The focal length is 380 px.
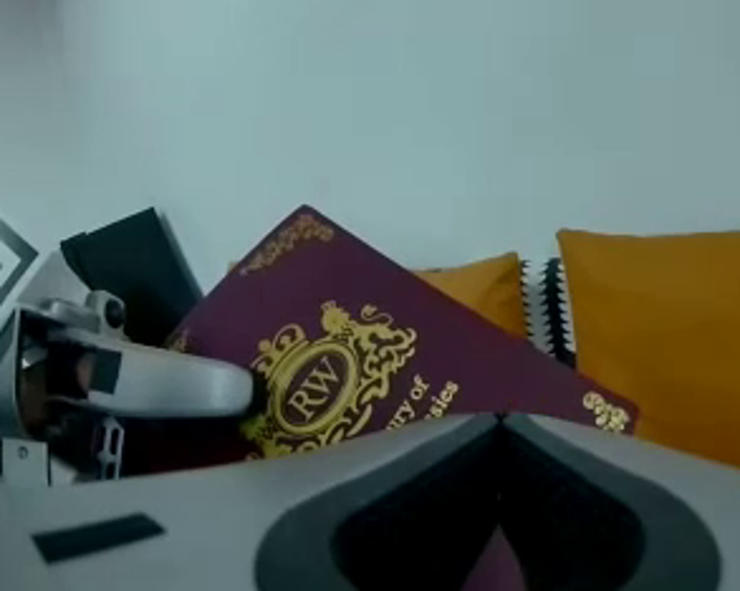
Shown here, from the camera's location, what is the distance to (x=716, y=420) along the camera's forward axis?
33.1 centimetres

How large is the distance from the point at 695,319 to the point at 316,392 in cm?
40.0

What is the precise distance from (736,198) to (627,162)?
6.95 inches

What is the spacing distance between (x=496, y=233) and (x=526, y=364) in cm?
52.3

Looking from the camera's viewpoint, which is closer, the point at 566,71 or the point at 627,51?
the point at 627,51

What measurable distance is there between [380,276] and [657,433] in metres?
0.453

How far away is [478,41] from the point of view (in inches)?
19.52

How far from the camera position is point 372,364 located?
0.190 meters

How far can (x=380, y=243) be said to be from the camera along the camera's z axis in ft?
2.807

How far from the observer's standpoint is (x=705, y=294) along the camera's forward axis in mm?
311

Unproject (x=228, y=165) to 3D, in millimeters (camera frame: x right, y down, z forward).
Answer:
(-421, -356, 1097)

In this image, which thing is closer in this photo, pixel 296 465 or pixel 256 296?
pixel 296 465

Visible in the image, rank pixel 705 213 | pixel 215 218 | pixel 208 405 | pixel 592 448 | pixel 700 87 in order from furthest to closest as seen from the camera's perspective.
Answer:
pixel 215 218, pixel 705 213, pixel 700 87, pixel 208 405, pixel 592 448

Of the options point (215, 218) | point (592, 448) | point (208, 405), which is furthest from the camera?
point (215, 218)

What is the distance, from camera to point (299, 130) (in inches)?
33.20

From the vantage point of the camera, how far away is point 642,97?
382 mm

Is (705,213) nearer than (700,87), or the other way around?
(700,87)

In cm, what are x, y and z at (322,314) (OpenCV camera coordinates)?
(-2.4, 1.0, 20.3)

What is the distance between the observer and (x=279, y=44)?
0.761 meters

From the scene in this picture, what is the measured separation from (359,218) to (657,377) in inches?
26.30

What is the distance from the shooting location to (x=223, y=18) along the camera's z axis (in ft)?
2.751

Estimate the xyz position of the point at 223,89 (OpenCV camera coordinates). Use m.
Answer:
(-0.419, -0.520, 0.958)

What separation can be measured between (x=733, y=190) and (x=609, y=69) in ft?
0.856
